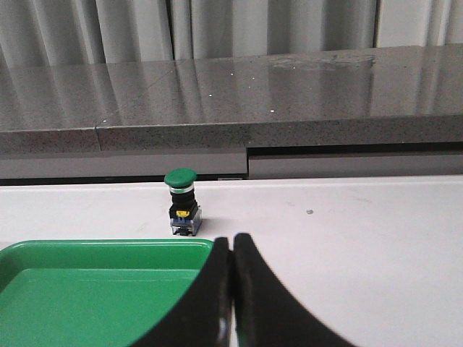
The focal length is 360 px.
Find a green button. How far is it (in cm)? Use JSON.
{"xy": [182, 177], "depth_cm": 41.8}
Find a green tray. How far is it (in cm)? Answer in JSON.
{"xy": [71, 293], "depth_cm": 36.6}
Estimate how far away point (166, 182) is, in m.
0.413
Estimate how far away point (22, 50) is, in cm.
108.5
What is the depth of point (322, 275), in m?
0.366
